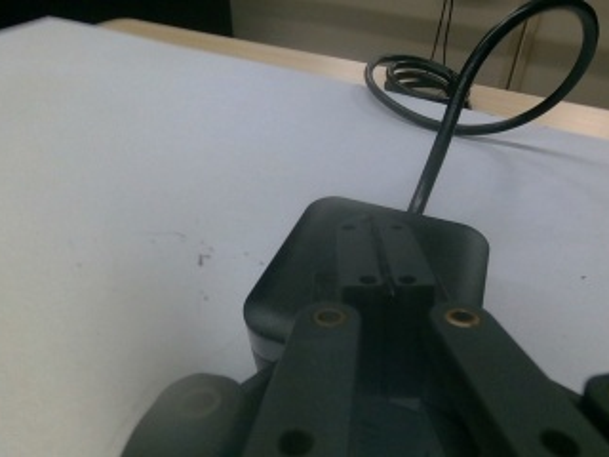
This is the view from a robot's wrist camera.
Prompt: the depth at the box at (457, 250)?
Response: 0.121 m

Prompt: What depth would a depth sensor at the camera report for the spot at pixel (143, 88)?
Response: 0.361 m

Prompt: distance from camera to the spot at pixel (88, 67)?
Response: 0.403 m

Prompt: How far away from the viewer does the spot at pixel (101, 136) sit?
Response: 0.301 m

Prompt: If you measured from the camera, would the spot at pixel (499, 111) or the spot at pixel (80, 235) be closer?
Response: The spot at pixel (80, 235)

Prompt: How far does the spot at pixel (214, 301) lie from the point of view of this shot?
Response: 0.183 m

